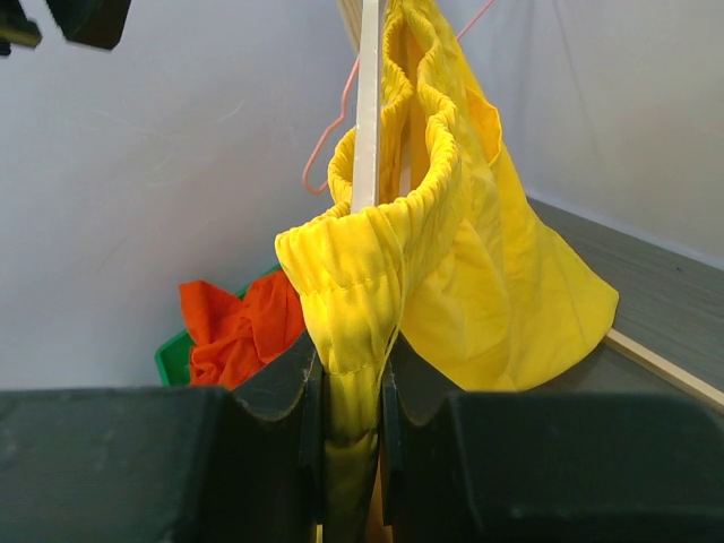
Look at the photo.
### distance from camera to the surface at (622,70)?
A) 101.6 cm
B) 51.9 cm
B

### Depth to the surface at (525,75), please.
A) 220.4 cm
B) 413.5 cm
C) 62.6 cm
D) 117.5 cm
C

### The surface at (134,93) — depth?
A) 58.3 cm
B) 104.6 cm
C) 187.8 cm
A

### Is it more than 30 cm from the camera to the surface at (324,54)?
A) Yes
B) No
A

